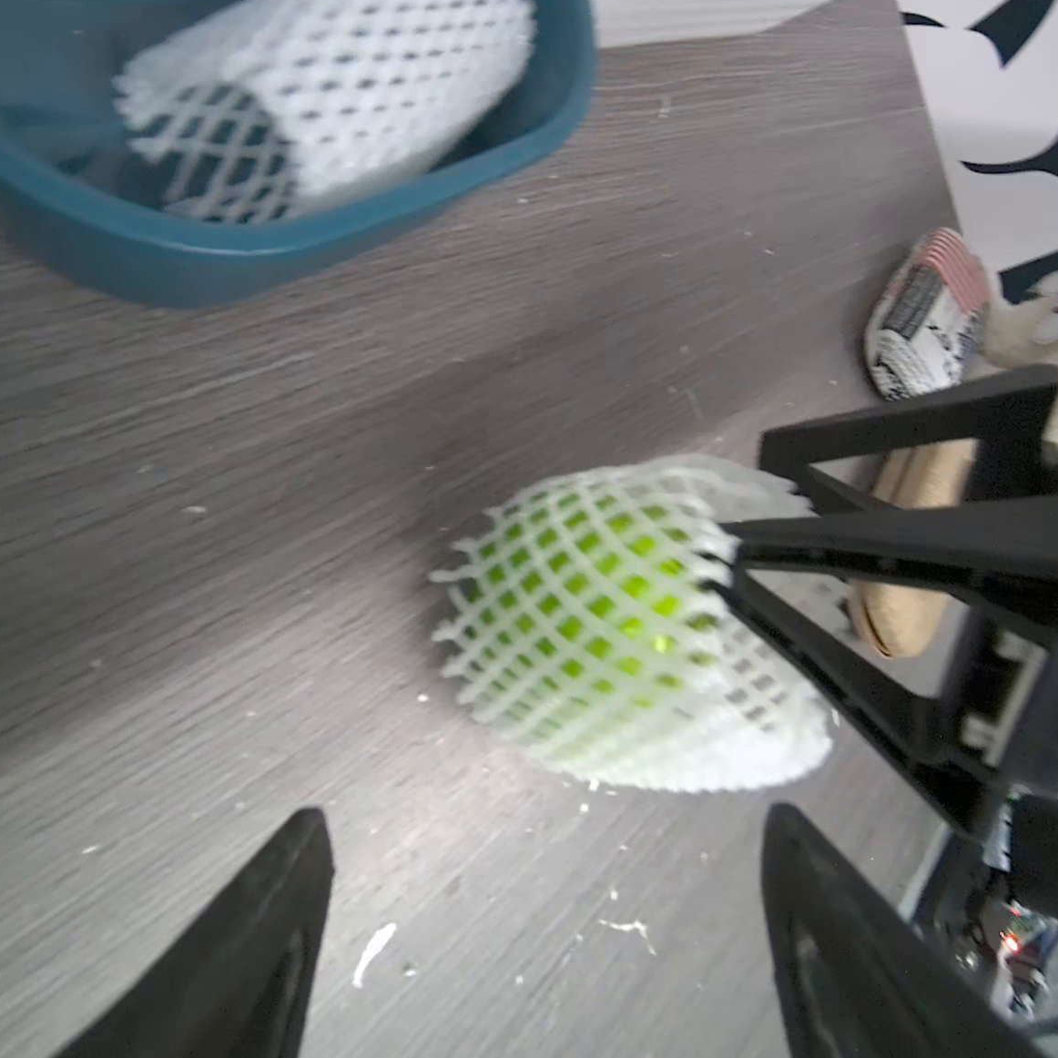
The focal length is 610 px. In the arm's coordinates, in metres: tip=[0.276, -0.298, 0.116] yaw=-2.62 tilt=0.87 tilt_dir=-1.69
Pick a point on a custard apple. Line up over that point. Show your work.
Custard apple: at (588, 606)
Spot straight below the gripper: (338, 746)
Offset right in the image ≈ 0.042 m
Offset up in the image ≈ 0.035 m
Image right, in the arm's axes = (cos(yaw), sin(yaw)) = (cos(-2.62), sin(-2.62)) = (-0.867, -0.498)
Image up, in the arm's axes = (-sin(yaw), cos(yaw)) = (0.498, -0.867)
Move = offset right × image right + offset up × image up = 0.042 × (-0.867, -0.498) + 0.035 × (0.498, -0.867) = (-0.019, -0.051) m
Target = tip + move = (0.276, -0.298) + (-0.019, -0.051) = (0.257, -0.349) m
Distance to move = √((-0.019)² + (-0.051)²) = 0.054 m
Already lined up (within 0.02 m)? 0.054 ≥ 0.02, so no
